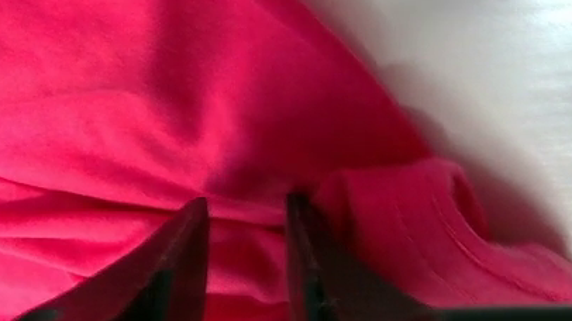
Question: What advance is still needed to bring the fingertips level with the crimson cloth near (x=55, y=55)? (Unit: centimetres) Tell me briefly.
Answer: Still 1.3 centimetres.

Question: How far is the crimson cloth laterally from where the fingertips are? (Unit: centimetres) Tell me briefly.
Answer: 4.2 centimetres to the left or so.

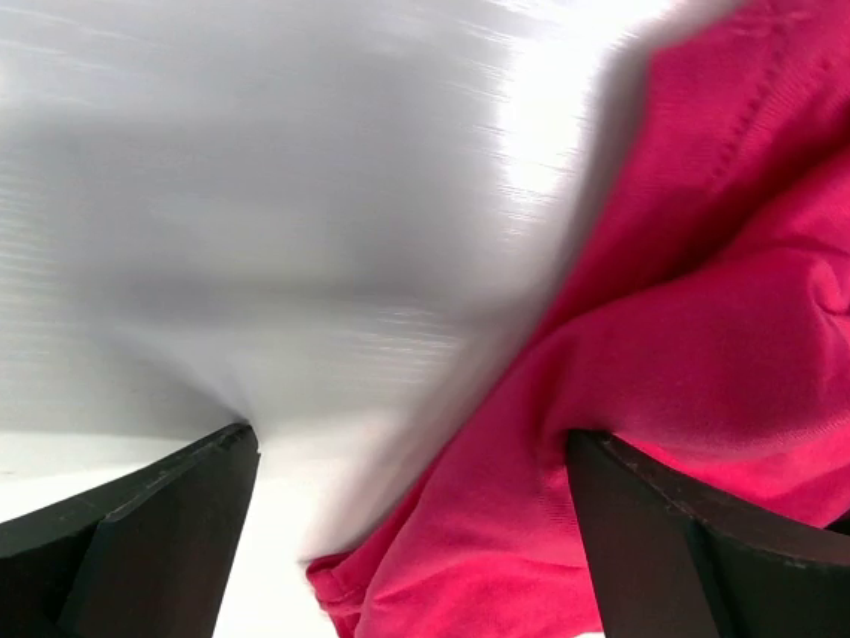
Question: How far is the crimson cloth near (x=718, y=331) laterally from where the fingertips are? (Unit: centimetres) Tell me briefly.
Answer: 6.2 centimetres to the right or so.

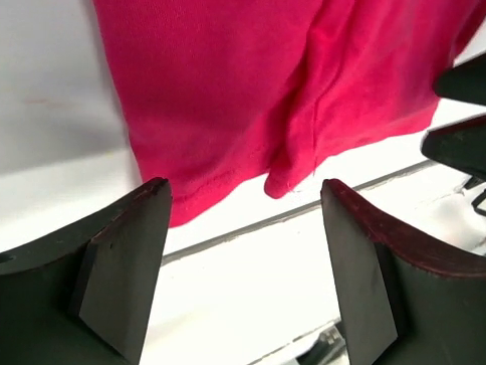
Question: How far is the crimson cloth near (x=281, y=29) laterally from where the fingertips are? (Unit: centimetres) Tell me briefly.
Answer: 1.3 centimetres to the right or so.

